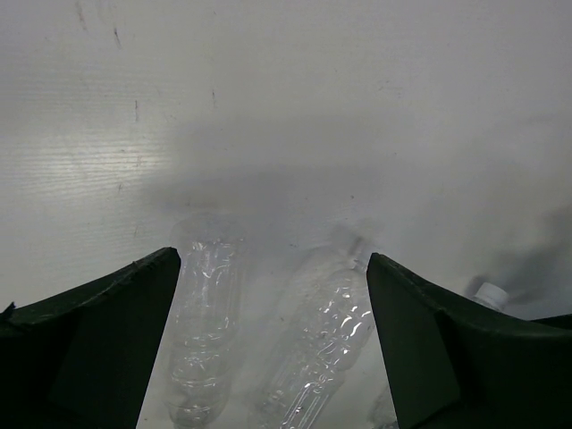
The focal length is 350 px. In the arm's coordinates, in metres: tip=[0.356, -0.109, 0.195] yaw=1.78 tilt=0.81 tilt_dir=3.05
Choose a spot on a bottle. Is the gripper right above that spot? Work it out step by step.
Bottle: at (209, 239)
Spot straight below the gripper: (222, 213)
Gap right in the image ≈ -0.012 m
Gap up in the image ≈ -0.023 m
Image right, in the arm's axes = (cos(yaw), sin(yaw)) = (cos(1.78), sin(1.78)) = (-0.208, 0.978)
Image up, in the arm's axes = (-sin(yaw), cos(yaw)) = (-0.978, -0.208)
Move = gap right · image right + gap up · image up = -0.012 · (-0.208, 0.978) + (-0.023) · (-0.978, -0.208) = (0.025, -0.007) m
Target = tip + move = (0.356, -0.109) + (0.025, -0.007) = (0.381, -0.116) m
Length of the move = √(0.025² + (-0.007)²) = 0.026 m
Lined up (within 0.02 m)? 0.026 ≥ 0.02, so no
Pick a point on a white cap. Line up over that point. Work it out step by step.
White cap: at (489, 294)
Spot straight below the gripper: (222, 213)
Gap right in the image ≈ 0.300 m
Gap up in the image ≈ -0.100 m
Image right, in the arm's axes = (cos(yaw), sin(yaw)) = (cos(1.78), sin(1.78)) = (-0.208, 0.978)
Image up, in the arm's axes = (-sin(yaw), cos(yaw)) = (-0.978, -0.208)
Move = gap right · image right + gap up · image up = 0.300 · (-0.208, 0.978) + (-0.100) · (-0.978, -0.208) = (0.035, 0.314) m
Target = tip + move = (0.356, -0.109) + (0.035, 0.314) = (0.391, 0.205) m
Length of the move = √(0.035² + 0.314²) = 0.316 m
Lined up already (within 0.02 m)? 0.316 ≥ 0.02, so no
